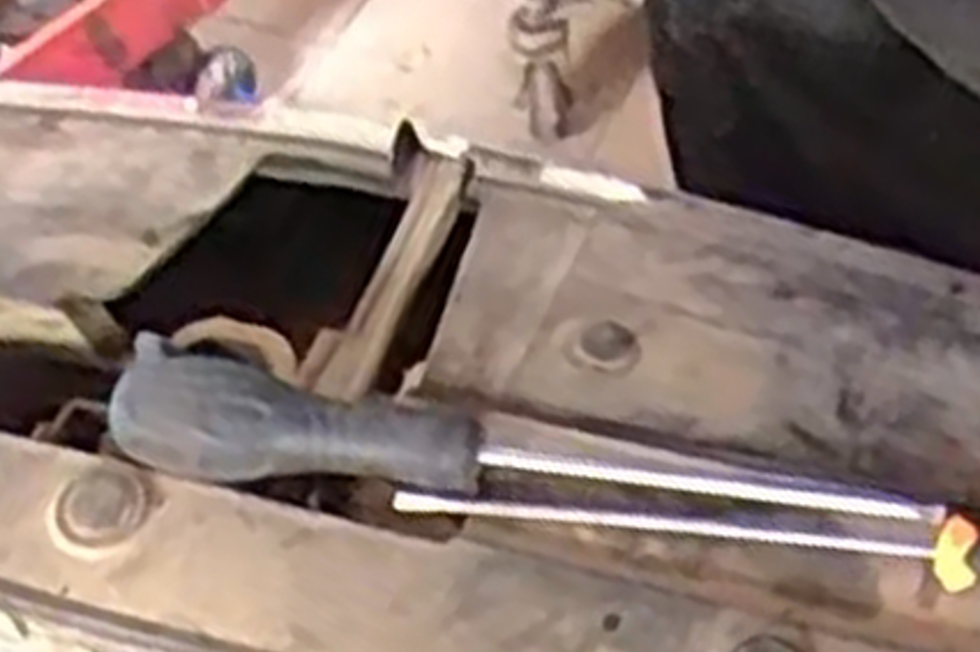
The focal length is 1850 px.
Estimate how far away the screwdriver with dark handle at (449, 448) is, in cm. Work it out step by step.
Opposite edges: (134, 343), (937, 521)
Physical span ≈ 22.5 cm
Apparent span = √((937 - 134)² + (521 - 343)²) = 822 px
Distance from the camera = focal length × physical span / apparent span = 1850 × 22.5 / 822 = 50.6 cm
